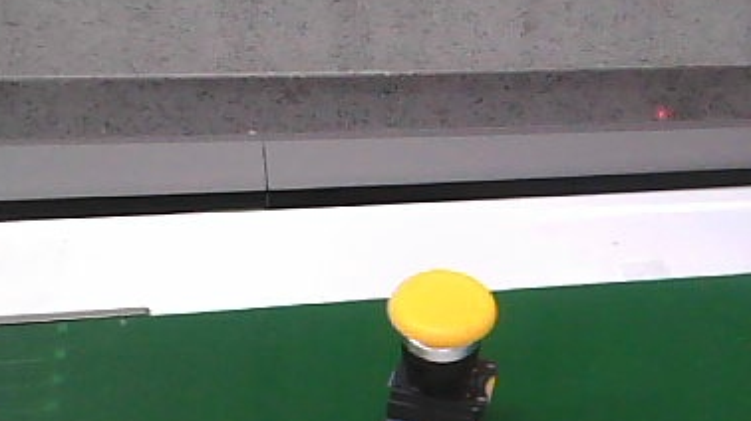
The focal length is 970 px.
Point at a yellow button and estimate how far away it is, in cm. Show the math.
Position in the image: (442, 306)
Endpoints: (388, 308), (495, 308)
Span in the image = 495 - 388 = 107 px
Physical span ~ 3.7 cm
Depth = focal length * physical span / span in the image = 970 * 3.7 / 107 = 33.5 cm
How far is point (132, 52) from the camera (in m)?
0.565
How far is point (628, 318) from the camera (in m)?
0.449
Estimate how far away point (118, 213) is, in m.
0.613
